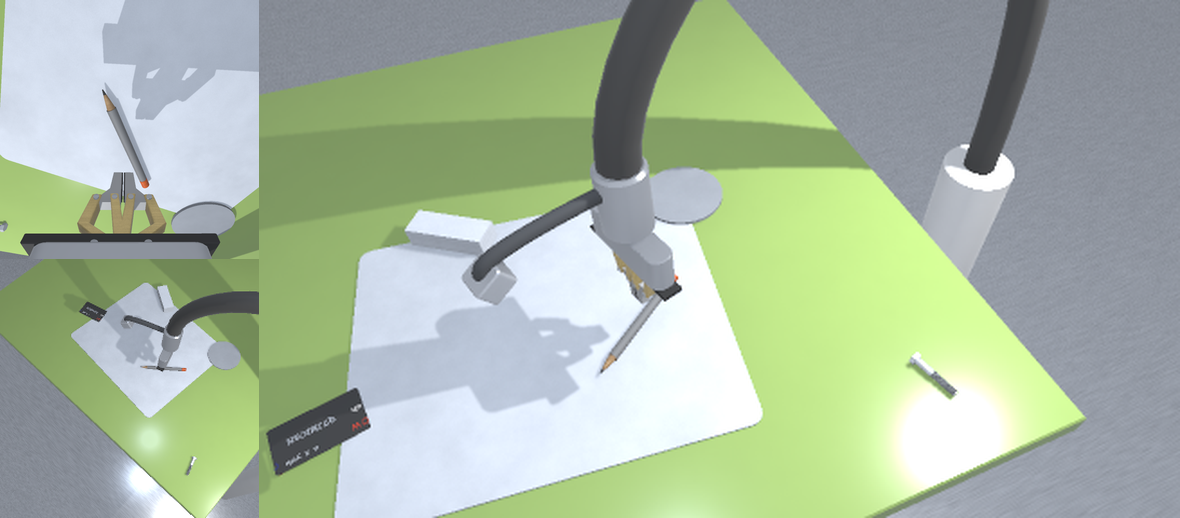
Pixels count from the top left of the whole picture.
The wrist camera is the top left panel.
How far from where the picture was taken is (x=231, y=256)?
348mm

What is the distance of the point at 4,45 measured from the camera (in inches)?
5.85

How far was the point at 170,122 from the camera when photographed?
185 mm

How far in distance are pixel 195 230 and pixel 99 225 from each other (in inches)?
6.77

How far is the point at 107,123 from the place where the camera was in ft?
0.614

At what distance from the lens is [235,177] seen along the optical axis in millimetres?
226

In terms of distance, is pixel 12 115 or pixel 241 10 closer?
pixel 241 10

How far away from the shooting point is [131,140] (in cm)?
19.9

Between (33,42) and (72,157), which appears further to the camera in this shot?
(72,157)

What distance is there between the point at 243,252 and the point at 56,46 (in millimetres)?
490

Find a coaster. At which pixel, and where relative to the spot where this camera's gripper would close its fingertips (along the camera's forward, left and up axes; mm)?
(203, 219), offset (109, -130, -103)

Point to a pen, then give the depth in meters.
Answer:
[125, 140], 0.186 meters

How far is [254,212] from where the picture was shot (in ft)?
0.885

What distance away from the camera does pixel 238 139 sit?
0.195 meters

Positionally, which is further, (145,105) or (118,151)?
(118,151)

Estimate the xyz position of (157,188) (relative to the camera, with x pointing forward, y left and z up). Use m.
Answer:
(0.242, -0.042, -0.089)

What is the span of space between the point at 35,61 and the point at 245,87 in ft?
0.683

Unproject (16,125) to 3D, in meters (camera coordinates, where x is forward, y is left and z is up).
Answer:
(0.191, 0.133, 0.005)

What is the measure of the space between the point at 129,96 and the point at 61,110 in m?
0.077
